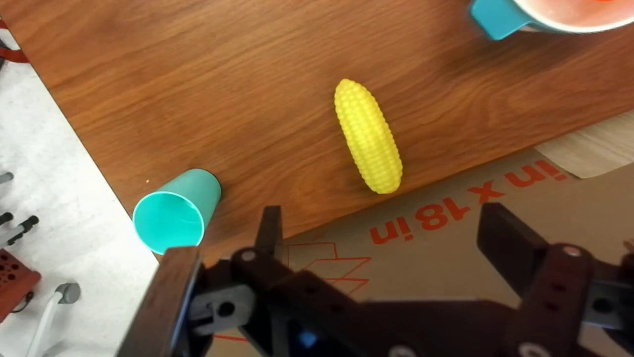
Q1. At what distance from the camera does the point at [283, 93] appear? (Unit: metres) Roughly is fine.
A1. 0.28 m

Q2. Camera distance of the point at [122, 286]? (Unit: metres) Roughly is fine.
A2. 1.23 m

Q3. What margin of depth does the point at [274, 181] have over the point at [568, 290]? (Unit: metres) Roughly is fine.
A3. 0.22 m

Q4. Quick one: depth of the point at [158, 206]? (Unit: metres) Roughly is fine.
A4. 0.27 m

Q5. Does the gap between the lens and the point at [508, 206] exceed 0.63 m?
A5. No

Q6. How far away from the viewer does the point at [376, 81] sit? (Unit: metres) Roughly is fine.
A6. 0.28 m

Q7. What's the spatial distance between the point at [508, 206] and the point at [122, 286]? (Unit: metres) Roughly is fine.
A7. 1.30 m

